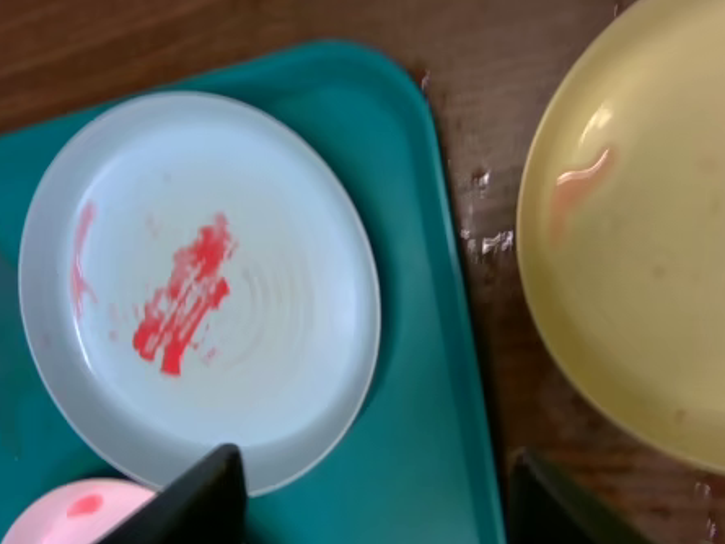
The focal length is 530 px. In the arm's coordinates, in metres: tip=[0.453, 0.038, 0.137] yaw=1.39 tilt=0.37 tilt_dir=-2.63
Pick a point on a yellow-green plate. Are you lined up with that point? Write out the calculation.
Yellow-green plate: pixel (711, 202)
Where the gripper would land: (451, 319)
Gap right in the picture ≈ 0.096 m
Gap up in the picture ≈ 0.049 m
Picture right, in the arm's axes = (cos(yaw), sin(yaw)) = (cos(1.39), sin(1.39)) = (0.180, 0.984)
Picture up, in the arm's axes = (-sin(yaw), cos(yaw)) = (-0.984, 0.180)
Move = gap right × picture right + gap up × picture up = 0.096 × (0.180, 0.984) + 0.049 × (-0.984, 0.180) = (-0.031, 0.103) m
Goal = tip + move = (0.453, 0.038) + (-0.031, 0.103) = (0.422, 0.141) m
Length of the move = √((-0.031)² + 0.103²) = 0.108 m
Lined up (within 0.02 m)? 0.108 ≥ 0.02, so no
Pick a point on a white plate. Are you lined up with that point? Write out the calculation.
White plate: pixel (201, 289)
Where the gripper would land: (451, 319)
Gap right in the picture ≈ -0.123 m
Gap up in the picture ≈ 0.006 m
Picture right, in the arm's axes = (cos(yaw), sin(yaw)) = (cos(1.39), sin(1.39)) = (0.180, 0.984)
Picture up, in the arm's axes = (-sin(yaw), cos(yaw)) = (-0.984, 0.180)
Move = gap right × picture right + gap up × picture up = -0.123 × (0.180, 0.984) + 0.006 × (-0.984, 0.180) = (-0.028, -0.120) m
Goal = tip + move = (0.453, 0.038) + (-0.028, -0.120) = (0.425, -0.082) m
Length of the move = √((-0.028)² + (-0.120)²) = 0.123 m
Lined up (within 0.02 m)? 0.123 ≥ 0.02, so no
